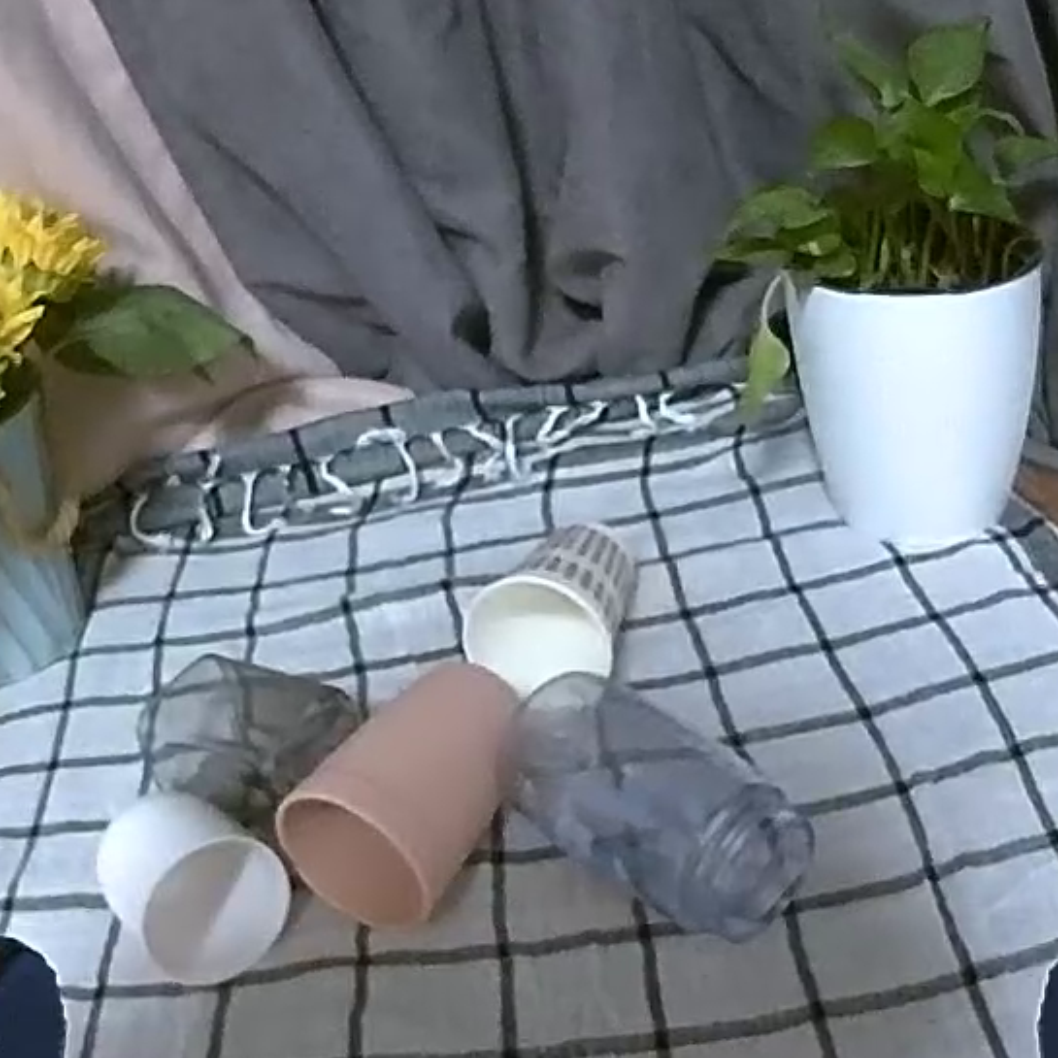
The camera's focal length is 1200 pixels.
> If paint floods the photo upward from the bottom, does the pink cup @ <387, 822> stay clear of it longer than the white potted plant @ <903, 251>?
no
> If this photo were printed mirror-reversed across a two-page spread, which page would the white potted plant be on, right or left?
left
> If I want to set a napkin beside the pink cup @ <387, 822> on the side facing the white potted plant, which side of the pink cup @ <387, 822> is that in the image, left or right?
right
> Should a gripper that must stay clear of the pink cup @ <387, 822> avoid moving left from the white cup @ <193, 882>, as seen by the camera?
no
